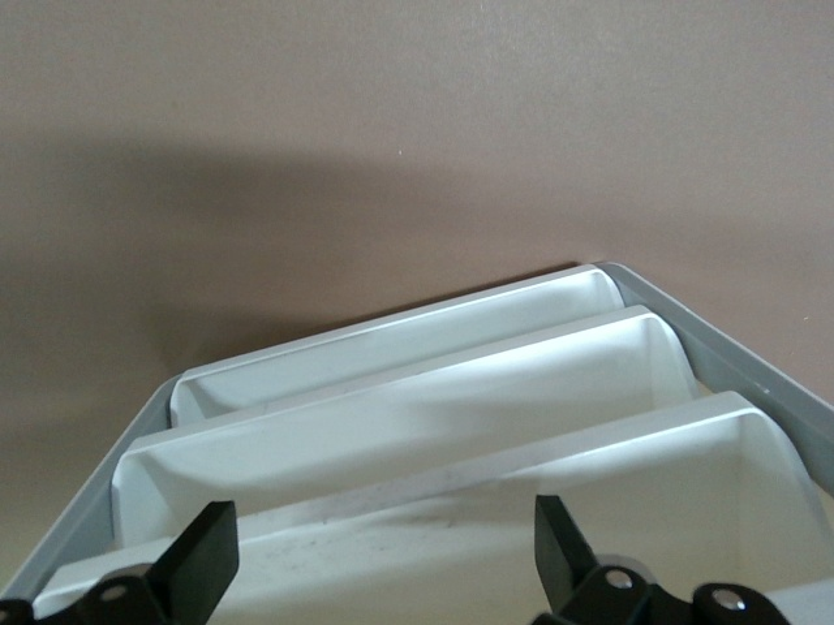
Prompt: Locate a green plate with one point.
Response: No green plate in this image.

Prompt: Which way should the end effector shift to line up with the drawer at (430, 509), left or right?
Response: right

